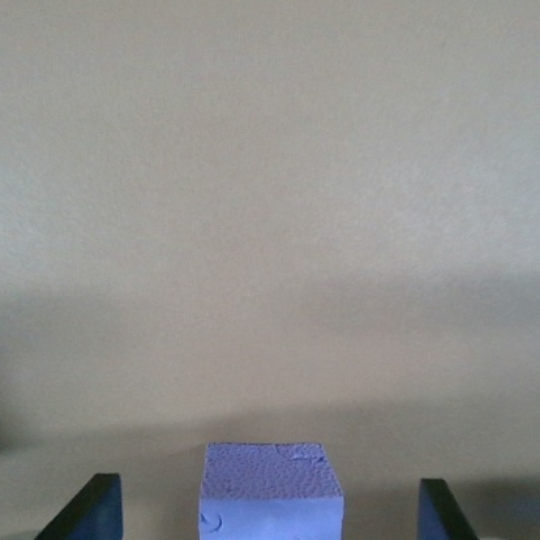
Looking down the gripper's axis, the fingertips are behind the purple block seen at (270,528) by 4 cm.
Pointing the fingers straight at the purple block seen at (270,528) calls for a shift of 0 cm to the left and 3 cm down.
